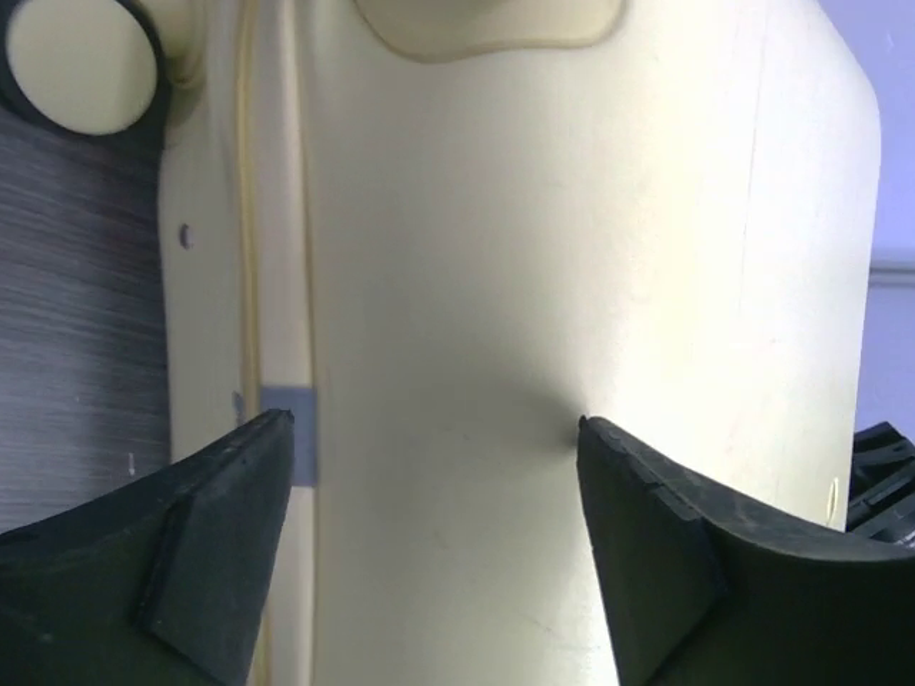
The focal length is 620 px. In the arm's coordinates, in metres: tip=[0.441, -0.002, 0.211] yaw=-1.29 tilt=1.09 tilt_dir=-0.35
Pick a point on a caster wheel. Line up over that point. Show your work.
Caster wheel: pixel (66, 60)
Going straight down, the gripper lands at: (431, 420)
Gap right in the picture ≈ -0.021 m
Gap up in the picture ≈ 0.122 m
Picture right, in the arm's axes = (cos(yaw), sin(yaw)) = (cos(-1.29), sin(-1.29)) = (0.277, -0.961)
Picture up, in the arm's axes = (-sin(yaw), cos(yaw)) = (0.961, 0.277)
Move = gap right · picture right + gap up · picture up = -0.021 · (0.277, -0.961) + 0.122 · (0.961, 0.277) = (0.111, 0.054) m
New position = tip + move = (0.441, -0.002) + (0.111, 0.054) = (0.552, 0.052) m
Distance to move = √(0.111² + 0.054²) = 0.123 m
Already lined up (within 0.02 m)? 0.123 ≥ 0.02, so no
